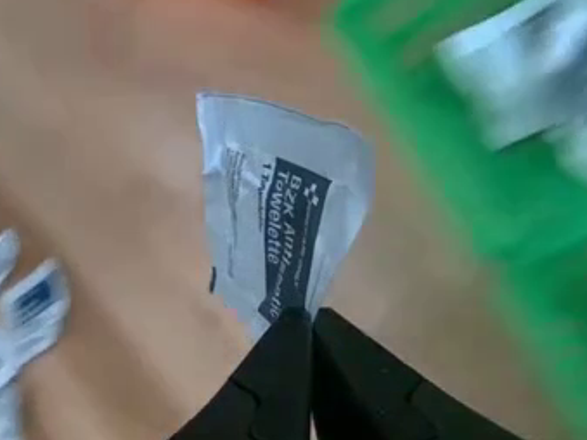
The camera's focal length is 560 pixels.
From the lens, pixel (153, 14) is about 339 millimeters away.
Between pixel (225, 336) and pixel (25, 181), the one that comes first in depth is pixel (225, 336).
Given pixel (563, 161) and pixel (26, 26), the farther one from the lens is pixel (26, 26).
The z-distance from the camera to pixel (520, 288) is 159 millimeters.
As far as I can tell, pixel (508, 51) is 222 millimeters from the camera.
